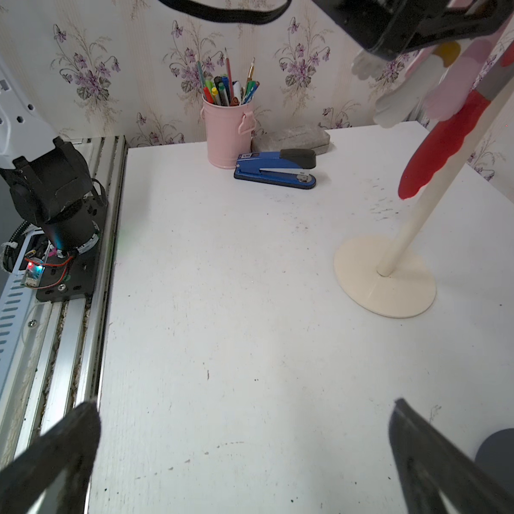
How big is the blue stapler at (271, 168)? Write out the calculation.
Actual size: about 14.0 cm
Edge pixels: (235, 168), (311, 168)
Size in the image = 311 - 235 = 76 px
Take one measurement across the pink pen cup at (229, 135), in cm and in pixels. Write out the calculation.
Actual size: about 8.4 cm
Edge pixels: (206, 135), (251, 136)
Size in the image = sqrt((251 - 206)^2 + (136 - 135)^2) = 45 px
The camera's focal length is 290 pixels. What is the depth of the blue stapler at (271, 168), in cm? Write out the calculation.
Distance from the camera = focal length * actual size / size in the image = 290 * 14.0 / 76 = 53.4 cm
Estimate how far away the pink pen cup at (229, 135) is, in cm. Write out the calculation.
Distance from the camera = focal length * actual size / size in the image = 290 * 8.4 / 45 = 54.1 cm
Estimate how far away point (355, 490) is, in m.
0.26
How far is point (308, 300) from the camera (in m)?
0.39
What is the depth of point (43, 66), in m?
0.55
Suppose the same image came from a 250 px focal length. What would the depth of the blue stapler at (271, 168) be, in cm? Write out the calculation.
Distance from the camera = focal length * actual size / size in the image = 250 * 14.0 / 76 = 46.1 cm
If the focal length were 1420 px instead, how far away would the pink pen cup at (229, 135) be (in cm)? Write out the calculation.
Distance from the camera = focal length * actual size / size in the image = 1420 * 8.4 / 45 = 265.1 cm
